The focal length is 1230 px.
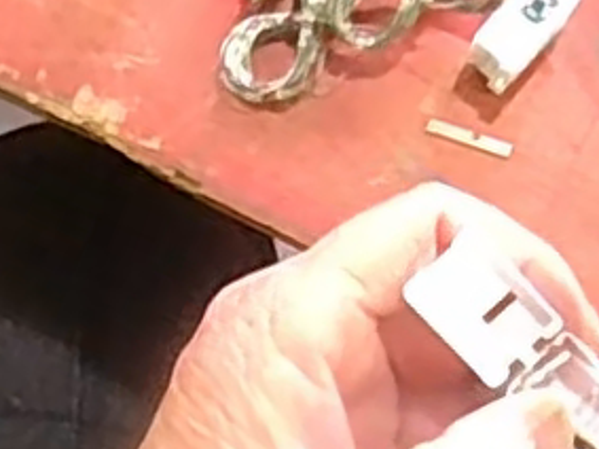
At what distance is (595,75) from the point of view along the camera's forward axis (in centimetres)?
31.4

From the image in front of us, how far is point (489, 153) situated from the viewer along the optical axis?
1.019 ft

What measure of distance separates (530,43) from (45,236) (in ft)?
0.652

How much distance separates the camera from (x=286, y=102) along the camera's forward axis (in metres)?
0.314

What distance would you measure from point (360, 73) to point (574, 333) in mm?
106

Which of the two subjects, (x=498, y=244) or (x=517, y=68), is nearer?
(x=498, y=244)

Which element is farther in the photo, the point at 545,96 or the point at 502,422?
the point at 545,96

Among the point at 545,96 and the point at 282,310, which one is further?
the point at 545,96

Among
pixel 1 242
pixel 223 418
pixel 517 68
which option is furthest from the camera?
pixel 1 242

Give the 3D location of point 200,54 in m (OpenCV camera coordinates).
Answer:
(-0.025, -0.044, 0.320)

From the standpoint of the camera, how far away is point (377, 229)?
232mm

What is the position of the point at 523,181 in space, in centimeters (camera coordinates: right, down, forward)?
(5.6, -1.1, 30.8)

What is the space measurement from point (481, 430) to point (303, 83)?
4.82 inches

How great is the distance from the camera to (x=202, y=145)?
12.37 inches

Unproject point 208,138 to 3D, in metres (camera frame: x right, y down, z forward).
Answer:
(-0.023, -0.022, 0.315)

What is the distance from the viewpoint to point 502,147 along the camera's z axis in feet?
1.019

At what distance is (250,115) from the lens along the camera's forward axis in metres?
0.316

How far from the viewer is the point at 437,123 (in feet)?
1.026

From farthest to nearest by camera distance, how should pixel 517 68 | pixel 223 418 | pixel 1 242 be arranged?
pixel 1 242 → pixel 517 68 → pixel 223 418

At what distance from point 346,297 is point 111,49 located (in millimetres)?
125

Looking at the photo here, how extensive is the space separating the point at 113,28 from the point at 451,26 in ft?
0.288

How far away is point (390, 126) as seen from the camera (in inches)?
12.35
